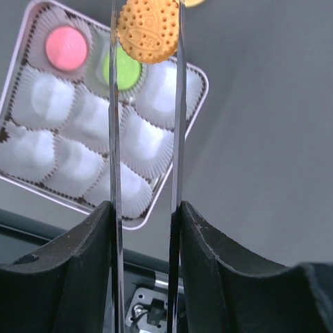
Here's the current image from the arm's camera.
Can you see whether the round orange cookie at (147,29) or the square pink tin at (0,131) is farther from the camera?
The square pink tin.
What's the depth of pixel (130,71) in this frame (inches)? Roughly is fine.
11 in.
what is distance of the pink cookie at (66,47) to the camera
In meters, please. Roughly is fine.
0.29 m.
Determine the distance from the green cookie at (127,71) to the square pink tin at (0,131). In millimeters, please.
147 mm.
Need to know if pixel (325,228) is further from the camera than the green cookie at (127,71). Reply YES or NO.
YES.
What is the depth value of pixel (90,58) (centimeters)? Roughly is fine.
28 cm.
